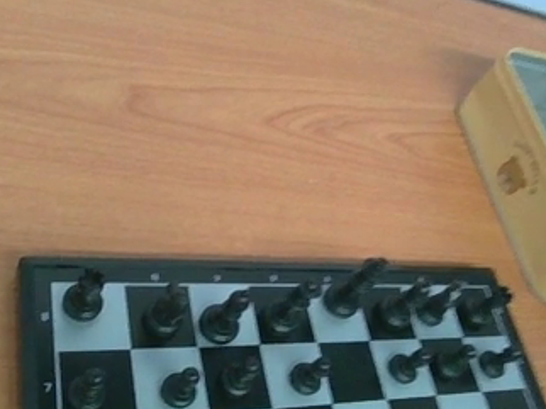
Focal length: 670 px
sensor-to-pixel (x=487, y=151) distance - 491 millimeters.
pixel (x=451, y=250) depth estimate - 434 millimeters.
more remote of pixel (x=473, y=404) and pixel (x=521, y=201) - Pixel (x=521, y=201).
